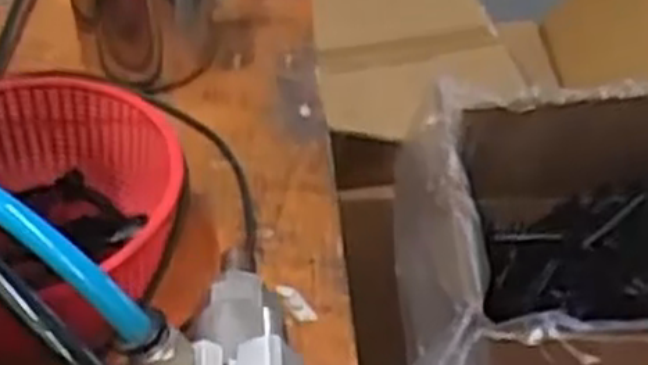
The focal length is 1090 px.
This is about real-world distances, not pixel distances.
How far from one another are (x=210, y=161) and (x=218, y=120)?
0.033m

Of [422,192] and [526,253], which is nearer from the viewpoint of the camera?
[422,192]

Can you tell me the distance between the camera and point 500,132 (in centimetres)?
98.2

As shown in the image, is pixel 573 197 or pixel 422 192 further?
pixel 573 197

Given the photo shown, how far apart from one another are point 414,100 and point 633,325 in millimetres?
571

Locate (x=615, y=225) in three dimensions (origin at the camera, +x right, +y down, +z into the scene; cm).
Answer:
(25.8, 3.8, 102.9)

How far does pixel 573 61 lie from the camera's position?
53.40 inches

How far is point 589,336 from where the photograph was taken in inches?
29.80

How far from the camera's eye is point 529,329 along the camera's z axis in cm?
77.4

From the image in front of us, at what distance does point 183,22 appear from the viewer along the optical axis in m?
0.557

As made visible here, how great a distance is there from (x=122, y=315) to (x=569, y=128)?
0.785m

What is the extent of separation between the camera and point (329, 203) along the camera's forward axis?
462 mm

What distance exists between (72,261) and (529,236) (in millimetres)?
855

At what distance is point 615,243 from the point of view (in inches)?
39.65

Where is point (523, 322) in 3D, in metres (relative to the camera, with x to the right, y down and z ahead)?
(0.135, 0.096, 0.780)

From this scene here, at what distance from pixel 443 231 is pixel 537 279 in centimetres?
32.1

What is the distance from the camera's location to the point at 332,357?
0.398 meters

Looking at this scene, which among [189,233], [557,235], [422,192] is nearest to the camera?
[189,233]

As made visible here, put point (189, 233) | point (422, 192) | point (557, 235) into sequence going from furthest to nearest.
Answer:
point (557, 235)
point (422, 192)
point (189, 233)

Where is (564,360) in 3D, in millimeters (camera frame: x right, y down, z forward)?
(159, 119, 770)

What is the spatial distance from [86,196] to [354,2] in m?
0.986

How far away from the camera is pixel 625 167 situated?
104.9 centimetres
